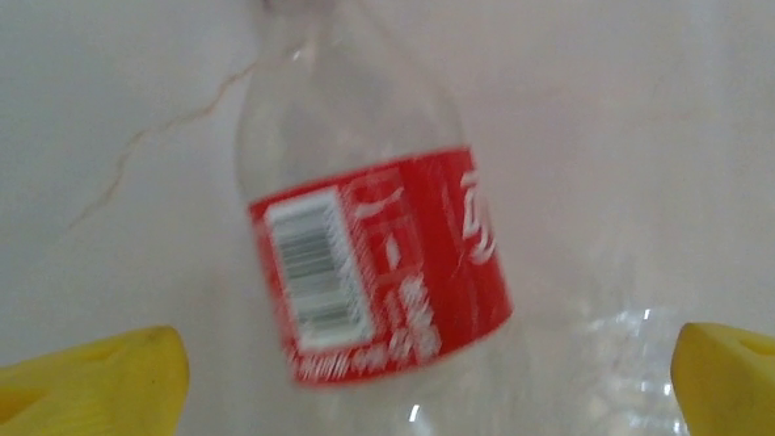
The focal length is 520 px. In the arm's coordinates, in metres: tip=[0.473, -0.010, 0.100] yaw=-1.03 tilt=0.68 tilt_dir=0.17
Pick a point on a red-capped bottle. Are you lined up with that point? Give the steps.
Red-capped bottle: at (361, 240)
Where the gripper would land if lowered straight down: (405, 336)
Gap right in the image ≈ -0.009 m
Gap up in the image ≈ 0.020 m
Image right, in the arm's axes = (cos(yaw), sin(yaw)) = (cos(-1.03), sin(-1.03)) = (0.515, -0.857)
Image up, in the arm's axes = (-sin(yaw), cos(yaw)) = (0.857, 0.515)
Move = gap right × image right + gap up × image up = -0.009 × (0.515, -0.857) + 0.020 × (0.857, 0.515) = (0.013, 0.018) m
Goal = tip + move = (0.473, -0.010) + (0.013, 0.018) = (0.486, 0.008) m
Distance to move = √(0.013² + 0.018²) = 0.022 m
Lined up (within 0.02 m)? 0.022 ≥ 0.02, so no
